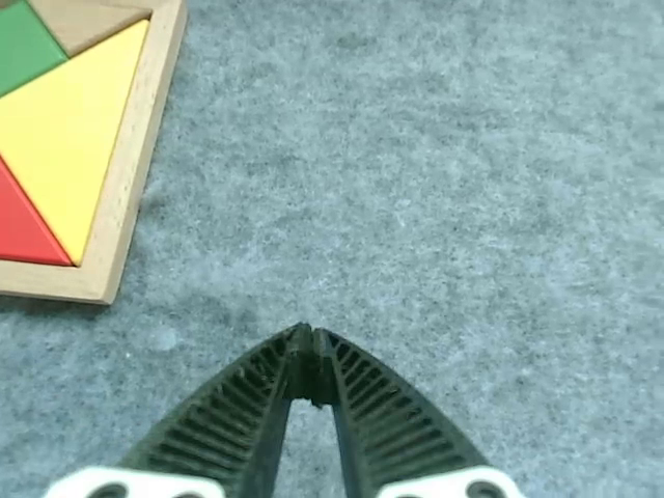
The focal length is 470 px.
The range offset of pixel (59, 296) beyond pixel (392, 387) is 4.3 centimeters.
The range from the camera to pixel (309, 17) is 19.0 centimeters.
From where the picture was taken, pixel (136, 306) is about 15.2 centimeters away.
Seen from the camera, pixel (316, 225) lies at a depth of 16.3 centimeters.
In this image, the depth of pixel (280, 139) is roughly 17.2 centimeters.
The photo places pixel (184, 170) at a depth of 16.7 centimeters.
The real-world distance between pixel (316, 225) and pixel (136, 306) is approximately 6.4 centimeters.
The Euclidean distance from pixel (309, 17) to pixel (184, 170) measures 8.2 centimeters.
